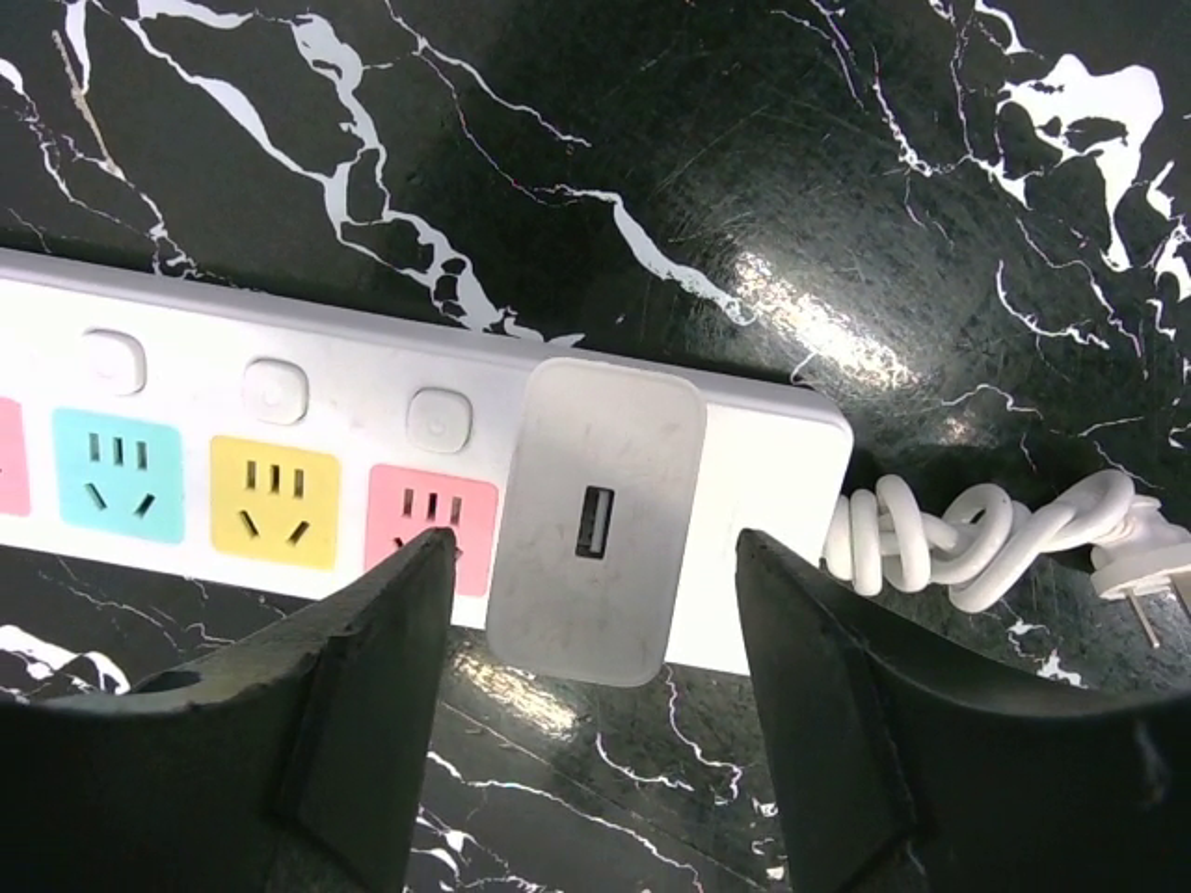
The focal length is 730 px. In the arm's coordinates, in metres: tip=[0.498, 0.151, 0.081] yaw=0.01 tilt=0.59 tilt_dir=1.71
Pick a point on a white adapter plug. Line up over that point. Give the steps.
White adapter plug: at (609, 441)
Spot straight below the gripper: (594, 549)
Gap right in the picture ≈ 0.005 m
Gap up in the picture ≈ 0.028 m
Picture right, in the arm's axes = (cos(yaw), sin(yaw)) = (cos(0.01), sin(0.01)) = (1.000, 0.010)
Picture up, in the arm's axes = (-sin(yaw), cos(yaw)) = (-0.010, 1.000)
Move = gap right × picture right + gap up × picture up = 0.005 × (1.000, 0.010) + 0.028 × (-0.010, 1.000) = (0.005, 0.028) m
Target = tip + move = (0.498, 0.151) + (0.005, 0.028) = (0.503, 0.179) m
Distance to move = √(0.005² + 0.028²) = 0.028 m
Lined up before the move (within 0.02 m)? 0.028 ≥ 0.02, so no
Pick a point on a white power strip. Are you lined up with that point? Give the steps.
White power strip: at (108, 352)
Spot straight below the gripper: (594, 549)
Gap right in the picture ≈ -0.124 m
Gap up in the picture ≈ 0.035 m
Picture right, in the arm's axes = (cos(yaw), sin(yaw)) = (cos(0.01), sin(0.01)) = (1.000, 0.010)
Picture up, in the arm's axes = (-sin(yaw), cos(yaw)) = (-0.010, 1.000)
Move = gap right × picture right + gap up × picture up = -0.124 × (1.000, 0.010) + 0.035 × (-0.010, 1.000) = (-0.124, 0.034) m
Target = tip + move = (0.498, 0.151) + (-0.124, 0.034) = (0.374, 0.185) m
Distance to move = √((-0.124)² + 0.034²) = 0.129 m
Lined up (within 0.02 m)? 0.129 ≥ 0.02, so no
